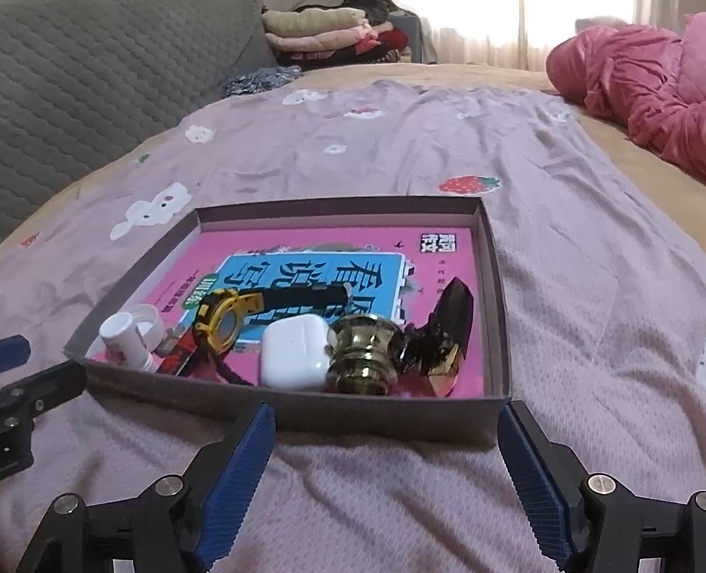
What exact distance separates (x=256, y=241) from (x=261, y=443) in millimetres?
299

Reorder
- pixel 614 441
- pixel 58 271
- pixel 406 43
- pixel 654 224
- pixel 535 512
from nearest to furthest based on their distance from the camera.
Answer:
pixel 535 512 → pixel 614 441 → pixel 654 224 → pixel 58 271 → pixel 406 43

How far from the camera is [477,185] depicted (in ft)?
1.445

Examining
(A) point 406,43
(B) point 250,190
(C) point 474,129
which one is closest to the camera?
(B) point 250,190

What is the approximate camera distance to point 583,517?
5.8 centimetres

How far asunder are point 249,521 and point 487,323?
184mm

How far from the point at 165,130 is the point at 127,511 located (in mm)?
1235

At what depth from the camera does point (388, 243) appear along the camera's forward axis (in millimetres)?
342

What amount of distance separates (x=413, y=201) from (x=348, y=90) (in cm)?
72.9

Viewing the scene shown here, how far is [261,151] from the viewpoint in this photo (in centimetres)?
61.6

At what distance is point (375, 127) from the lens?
64.1 cm

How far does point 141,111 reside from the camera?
0.936m

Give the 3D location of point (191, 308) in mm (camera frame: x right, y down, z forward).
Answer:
(-133, 17, 300)

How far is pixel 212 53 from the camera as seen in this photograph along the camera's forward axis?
1.228 meters

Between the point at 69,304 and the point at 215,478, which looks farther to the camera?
the point at 69,304

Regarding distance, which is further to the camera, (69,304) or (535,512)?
(69,304)

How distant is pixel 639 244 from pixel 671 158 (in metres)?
0.421

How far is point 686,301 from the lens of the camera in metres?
0.227

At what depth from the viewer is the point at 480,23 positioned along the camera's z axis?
2.158 metres

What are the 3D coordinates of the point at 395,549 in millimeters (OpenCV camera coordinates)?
(17, 119, 147)

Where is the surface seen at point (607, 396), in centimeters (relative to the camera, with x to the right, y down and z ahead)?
(14.8, 6.4, 18.6)

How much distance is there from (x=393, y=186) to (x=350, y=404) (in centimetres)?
33.0

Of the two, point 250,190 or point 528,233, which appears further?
point 250,190
